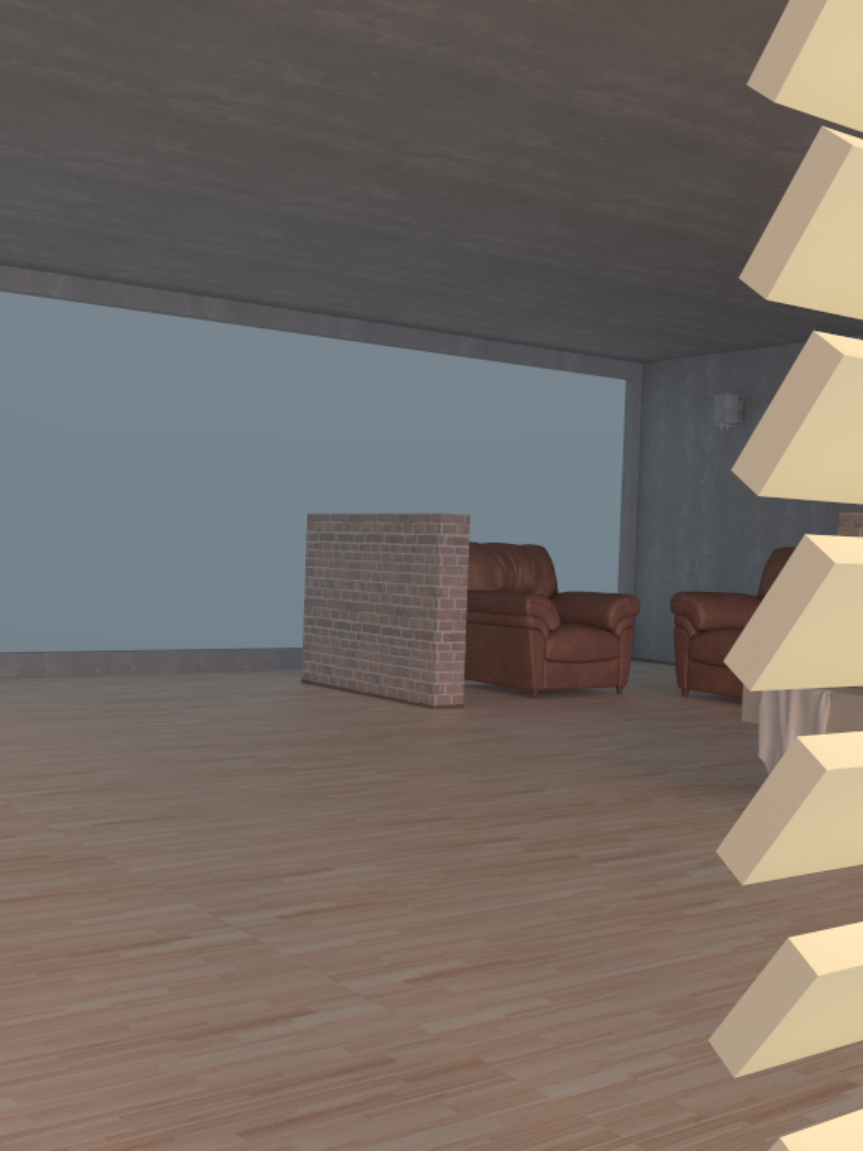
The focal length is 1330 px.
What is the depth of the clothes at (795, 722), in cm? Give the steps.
Endpoints: (770, 690), (770, 773)
Real size ≈ 27.3 cm
Size in pixels = 773 − 690 = 83 px
Depth = focal length × real size / size in pixels = 1330 × 27.3 / 83 = 437.5 cm
